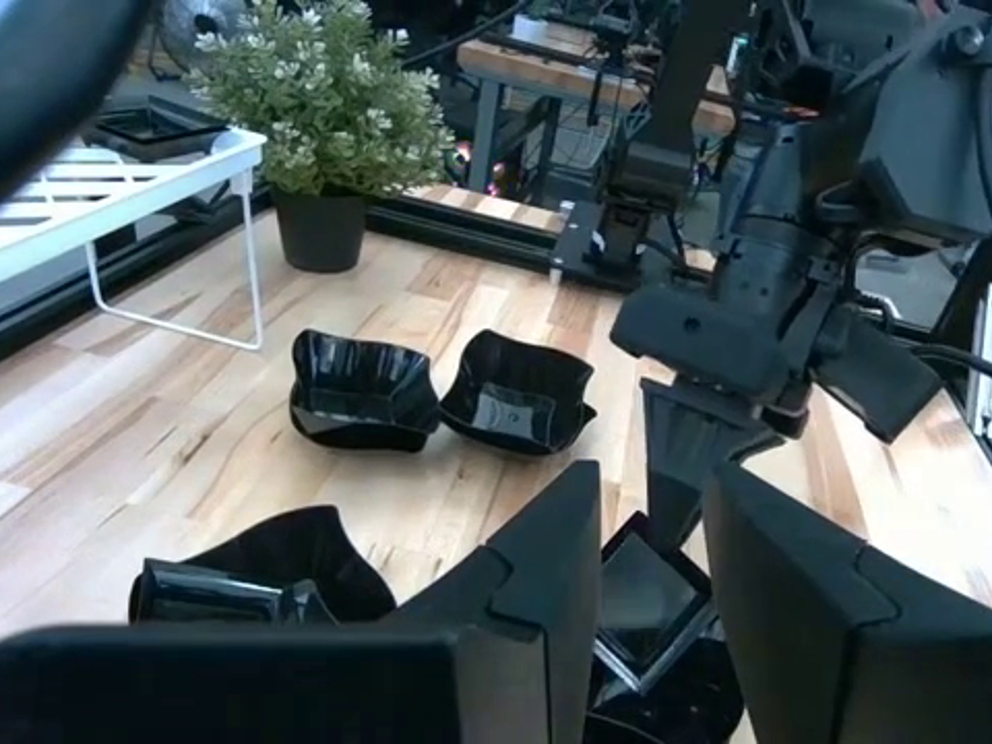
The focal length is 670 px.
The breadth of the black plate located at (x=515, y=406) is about 9.4 cm.
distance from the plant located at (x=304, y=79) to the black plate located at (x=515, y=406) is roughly 27.2 cm
